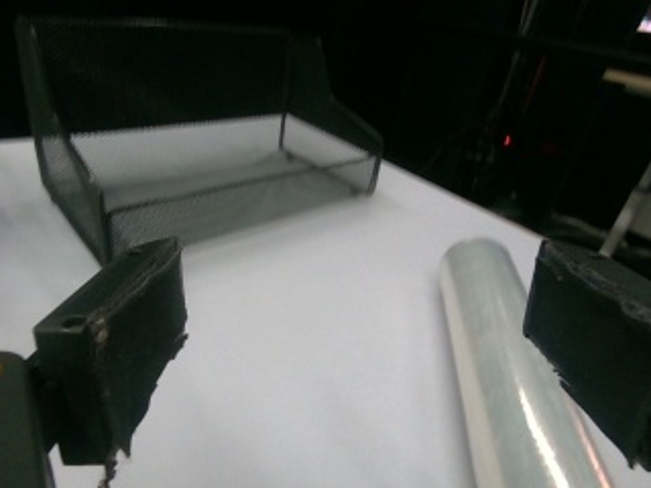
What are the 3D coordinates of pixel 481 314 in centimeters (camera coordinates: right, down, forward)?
(10.1, 4.6, 29.0)

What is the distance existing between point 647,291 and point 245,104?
0.512m

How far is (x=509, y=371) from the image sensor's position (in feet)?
0.807

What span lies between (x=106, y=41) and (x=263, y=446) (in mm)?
386

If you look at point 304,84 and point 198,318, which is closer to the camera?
point 198,318

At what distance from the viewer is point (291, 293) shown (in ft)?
1.162

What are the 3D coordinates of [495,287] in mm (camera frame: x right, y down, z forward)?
(117, 30, 308)

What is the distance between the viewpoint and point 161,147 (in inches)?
19.55

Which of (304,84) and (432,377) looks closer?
(432,377)

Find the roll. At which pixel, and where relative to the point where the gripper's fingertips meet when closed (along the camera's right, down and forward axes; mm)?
[505,387], offset (91, 70, 126)

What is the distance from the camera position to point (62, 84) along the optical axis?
1.312 feet

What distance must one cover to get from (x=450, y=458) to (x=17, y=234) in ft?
1.204

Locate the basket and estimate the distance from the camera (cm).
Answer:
(186, 153), 51.6 cm

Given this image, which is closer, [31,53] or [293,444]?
[293,444]

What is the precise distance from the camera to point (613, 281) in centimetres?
7.6

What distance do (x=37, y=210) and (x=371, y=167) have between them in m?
0.339

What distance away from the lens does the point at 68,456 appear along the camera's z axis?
6.6cm

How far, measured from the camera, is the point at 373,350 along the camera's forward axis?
1.034ft

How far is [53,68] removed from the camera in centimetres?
39.0
